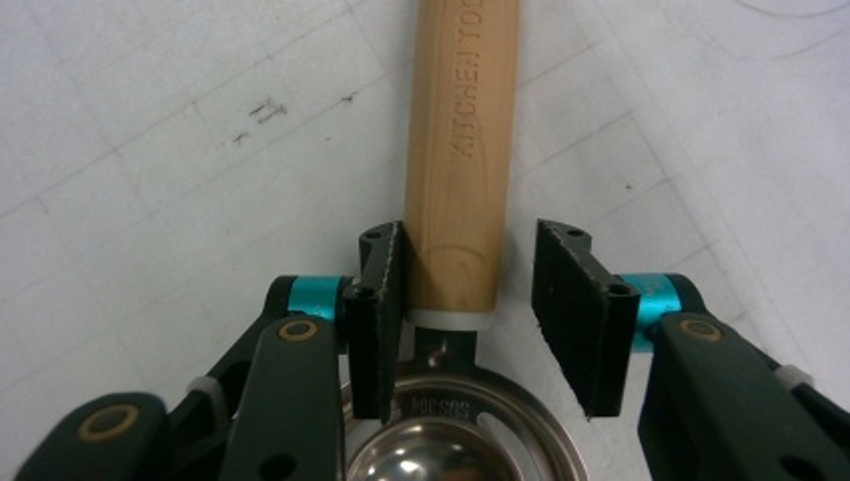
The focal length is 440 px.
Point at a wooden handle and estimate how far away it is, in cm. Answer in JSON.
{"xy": [464, 67], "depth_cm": 8.4}
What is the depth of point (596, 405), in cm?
7.2
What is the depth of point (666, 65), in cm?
10.7
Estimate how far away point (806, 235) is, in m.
0.106
